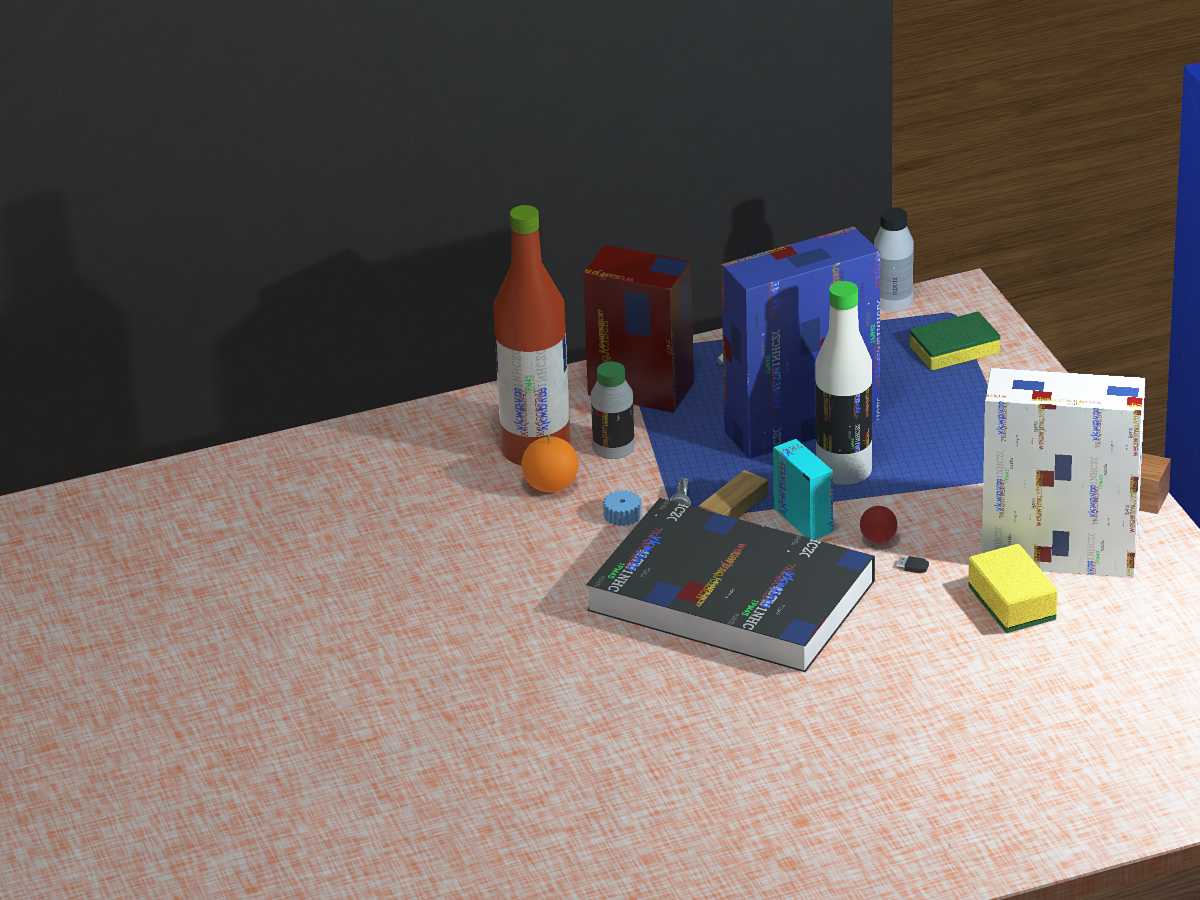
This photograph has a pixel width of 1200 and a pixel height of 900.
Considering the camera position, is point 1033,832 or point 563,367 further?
point 563,367

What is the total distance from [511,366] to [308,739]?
1.732 ft

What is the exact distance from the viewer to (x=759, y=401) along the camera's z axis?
4740mm

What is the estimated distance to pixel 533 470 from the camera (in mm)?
4707

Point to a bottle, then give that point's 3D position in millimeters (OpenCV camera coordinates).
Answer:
[844,391], at (259, -62, 4662)

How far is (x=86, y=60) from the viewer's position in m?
4.843

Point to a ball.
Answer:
[878,524]

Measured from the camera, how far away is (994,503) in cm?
455.1

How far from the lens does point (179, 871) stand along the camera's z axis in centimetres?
423.9

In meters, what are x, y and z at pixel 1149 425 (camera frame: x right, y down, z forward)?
(0.780, -0.035, 6.246)

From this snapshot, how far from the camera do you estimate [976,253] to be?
6.635 meters

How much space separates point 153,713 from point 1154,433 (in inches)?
86.28

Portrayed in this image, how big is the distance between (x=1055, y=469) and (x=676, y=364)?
510mm

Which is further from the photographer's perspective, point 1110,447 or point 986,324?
point 986,324

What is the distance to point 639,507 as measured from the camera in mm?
4683

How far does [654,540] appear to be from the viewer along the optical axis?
4.601 m

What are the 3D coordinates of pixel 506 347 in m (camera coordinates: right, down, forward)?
(-0.100, -0.110, 4.700)

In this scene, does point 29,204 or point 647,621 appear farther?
point 29,204

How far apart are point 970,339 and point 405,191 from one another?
684 mm
